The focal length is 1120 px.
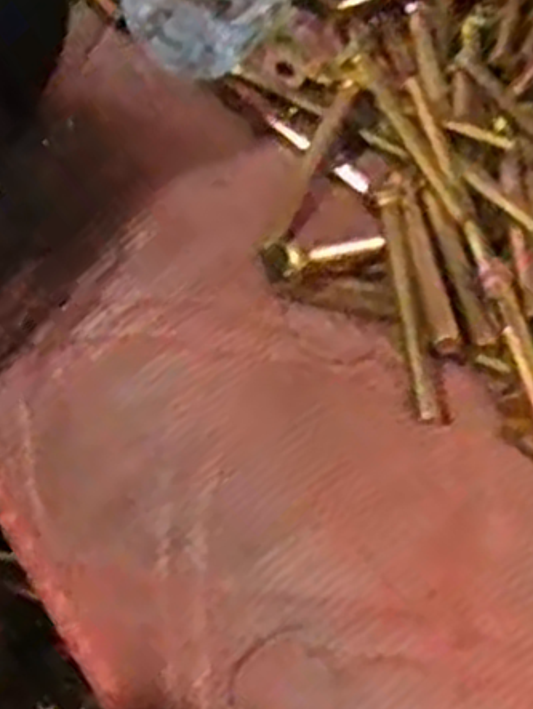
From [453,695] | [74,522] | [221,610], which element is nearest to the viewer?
[453,695]

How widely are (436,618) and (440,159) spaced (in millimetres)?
209

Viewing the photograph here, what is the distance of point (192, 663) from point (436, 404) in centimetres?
12.7

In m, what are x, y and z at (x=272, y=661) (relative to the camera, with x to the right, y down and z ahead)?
(0.002, 0.100, 0.364)

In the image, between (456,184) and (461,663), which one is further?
(456,184)

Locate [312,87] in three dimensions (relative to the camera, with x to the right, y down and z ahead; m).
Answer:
(0.021, -0.124, 0.524)

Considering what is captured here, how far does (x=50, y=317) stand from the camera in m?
0.44

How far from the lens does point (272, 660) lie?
1.194 feet

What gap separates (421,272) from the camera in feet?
1.44

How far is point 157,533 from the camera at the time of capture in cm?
39.8

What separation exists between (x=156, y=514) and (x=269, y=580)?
0.05 metres

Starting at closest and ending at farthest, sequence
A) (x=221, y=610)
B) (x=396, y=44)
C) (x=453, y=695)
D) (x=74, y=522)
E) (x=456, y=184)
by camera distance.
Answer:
(x=453, y=695), (x=221, y=610), (x=74, y=522), (x=456, y=184), (x=396, y=44)

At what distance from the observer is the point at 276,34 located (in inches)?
21.42

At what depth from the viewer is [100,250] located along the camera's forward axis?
446mm

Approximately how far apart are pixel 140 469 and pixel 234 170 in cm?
13.8

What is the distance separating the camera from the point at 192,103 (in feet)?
1.66

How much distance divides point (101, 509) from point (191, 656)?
68 mm

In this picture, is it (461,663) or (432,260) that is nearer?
(461,663)

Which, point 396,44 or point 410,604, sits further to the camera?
point 396,44

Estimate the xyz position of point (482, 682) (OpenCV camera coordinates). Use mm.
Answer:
(65, 99, 345)

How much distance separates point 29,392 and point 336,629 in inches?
6.41

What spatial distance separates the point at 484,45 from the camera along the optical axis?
0.56 metres

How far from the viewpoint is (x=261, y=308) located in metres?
0.43
